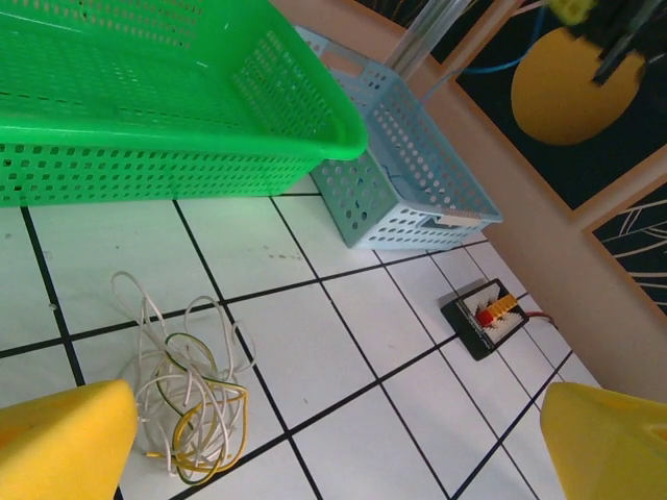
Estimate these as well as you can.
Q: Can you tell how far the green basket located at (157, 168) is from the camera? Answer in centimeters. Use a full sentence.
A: The z-distance from the camera to the green basket located at (157, 168) is 26.2 centimeters.
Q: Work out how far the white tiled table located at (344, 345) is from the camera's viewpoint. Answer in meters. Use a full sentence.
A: The camera is separated from the white tiled table located at (344, 345) by 0.339 meters.
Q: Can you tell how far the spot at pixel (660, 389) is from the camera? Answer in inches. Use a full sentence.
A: The depth of the spot at pixel (660, 389) is 23.0 inches.
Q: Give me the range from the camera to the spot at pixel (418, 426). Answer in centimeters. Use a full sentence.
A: The distance from the camera to the spot at pixel (418, 426) is 33.2 centimeters.
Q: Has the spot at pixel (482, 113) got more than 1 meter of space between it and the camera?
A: Nope
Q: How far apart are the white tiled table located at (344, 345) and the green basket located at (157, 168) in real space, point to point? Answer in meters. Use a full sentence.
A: Taking depth into account, the white tiled table located at (344, 345) and the green basket located at (157, 168) are 0.194 meters apart.
